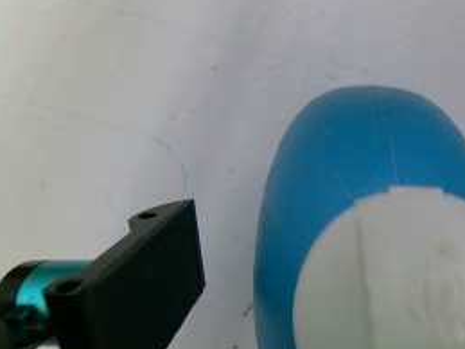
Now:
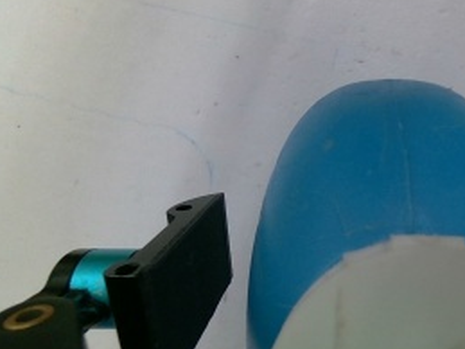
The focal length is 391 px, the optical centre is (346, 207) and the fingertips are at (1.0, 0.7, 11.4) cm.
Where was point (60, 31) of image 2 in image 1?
[32, 33]
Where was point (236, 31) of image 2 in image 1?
[213, 43]
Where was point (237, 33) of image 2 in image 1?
[215, 45]
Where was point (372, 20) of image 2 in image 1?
[343, 41]
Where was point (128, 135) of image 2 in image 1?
[100, 139]
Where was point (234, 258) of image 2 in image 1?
[206, 261]
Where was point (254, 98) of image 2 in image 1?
[229, 107]
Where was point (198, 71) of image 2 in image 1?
[175, 79]
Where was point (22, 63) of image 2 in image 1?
out of view
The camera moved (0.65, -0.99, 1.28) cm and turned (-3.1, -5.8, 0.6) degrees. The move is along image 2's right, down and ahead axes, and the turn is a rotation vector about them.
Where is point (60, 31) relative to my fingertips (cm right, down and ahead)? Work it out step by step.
Same point in image 1: (32, 33)
Lens distortion: small
Without the rotation = (32, 33) rotated by (3.1, 5.8, -0.6) degrees = (84, 24)
Shift in x = 84 - 60 = 24 px
Pixels from centre = 84 - 346 = -262 px
Depth = (focal length × move right - pixels from centre × move ahead) / shift = (391 × 0.65 - (-262) × 1.28) / 24 = (254.15 - (-335.36)) / 24 = 589.51 / 24 = 24.6 cm
Right of the camera ≈ -18.3 cm
Down from the camera ≈ -11.1 cm
Offset = (right, down, depth) - fingertips = (-18.3, -11.1, 24.6) - (1.0, 0.7, 11.4) = (-19.3, -11.8, 13.2) cm
Between the fingers? no
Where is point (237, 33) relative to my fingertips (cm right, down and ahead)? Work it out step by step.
Same point in image 1: (215, 45)
Lens distortion: small
Without the rotation = (215, 45) rotated by (3.1, 5.8, -0.6) degrees = (253, 26)
Shift in x = 253 - 237 = 16 px
Pixels from centre = 253 - 346 = -93 px
Depth = (focal length × move right - pixels from centre × move ahead) / shift = (391 × 0.65 - (-93) × 1.28) / 16 = (254.15 - (-119.04)) / 16 = 373.19 / 16 = 23.3 cm
Right of the camera = (x - centre x) × depth / focal length = (237 - 346) × 23.3 / 391 = -6.5 cm
Down from the camera = (y - centre y) × depth / focal length = (33 - 207) × 23.3 / 391 = -10.4 cm
Offset = (right, down, depth) - fingertips = (-6.5, -10.4, 23.3) - (1.0, 0.7, 11.4) = (-7.5, -11.1, 11.9) cm
Between the fingers? no
